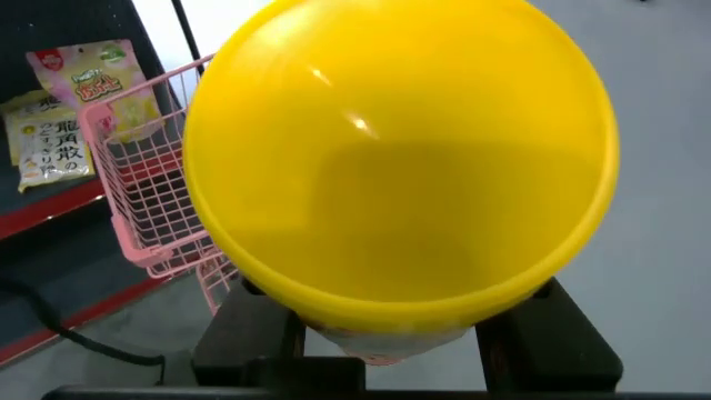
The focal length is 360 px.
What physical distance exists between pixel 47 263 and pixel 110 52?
2.343ft

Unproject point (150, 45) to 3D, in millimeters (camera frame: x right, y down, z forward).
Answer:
(-484, -374, 865)

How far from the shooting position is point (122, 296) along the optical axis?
1045mm

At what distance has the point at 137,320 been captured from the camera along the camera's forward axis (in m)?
1.056

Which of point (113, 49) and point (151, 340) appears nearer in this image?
point (113, 49)

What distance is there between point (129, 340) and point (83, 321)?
13.5 cm

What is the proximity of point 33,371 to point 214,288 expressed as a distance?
0.501m

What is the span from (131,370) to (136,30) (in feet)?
2.892

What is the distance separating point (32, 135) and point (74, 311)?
51.6cm

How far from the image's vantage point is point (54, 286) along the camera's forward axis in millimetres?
1014

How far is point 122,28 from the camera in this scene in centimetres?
82.6

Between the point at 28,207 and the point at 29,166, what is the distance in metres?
0.082

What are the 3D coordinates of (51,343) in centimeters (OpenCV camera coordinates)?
(-82.7, 39.0, 99.9)

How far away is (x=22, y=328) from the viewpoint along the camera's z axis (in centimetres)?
96.7

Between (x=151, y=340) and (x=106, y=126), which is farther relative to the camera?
(x=151, y=340)

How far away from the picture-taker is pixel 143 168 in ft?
2.561

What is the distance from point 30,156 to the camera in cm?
72.7

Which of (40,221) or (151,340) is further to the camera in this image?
(151,340)

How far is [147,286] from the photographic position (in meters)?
1.066

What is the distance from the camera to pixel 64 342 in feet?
3.313

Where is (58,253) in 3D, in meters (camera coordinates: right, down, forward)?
(-0.848, 0.150, 1.045)
